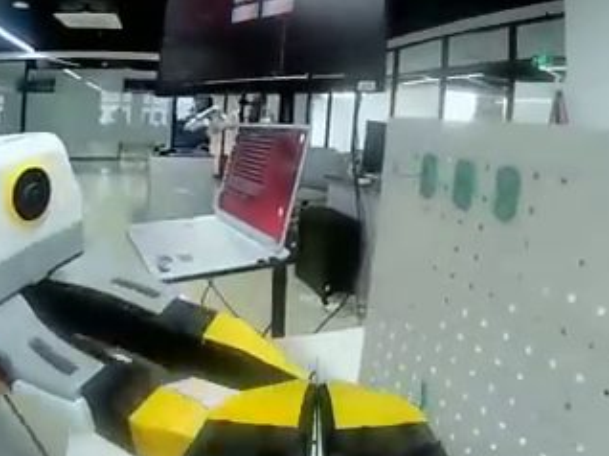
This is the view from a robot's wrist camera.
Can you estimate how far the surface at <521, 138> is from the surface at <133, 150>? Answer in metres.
5.273 metres
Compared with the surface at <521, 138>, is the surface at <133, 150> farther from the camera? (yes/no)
yes
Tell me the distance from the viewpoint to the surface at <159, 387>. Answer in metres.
0.128 metres
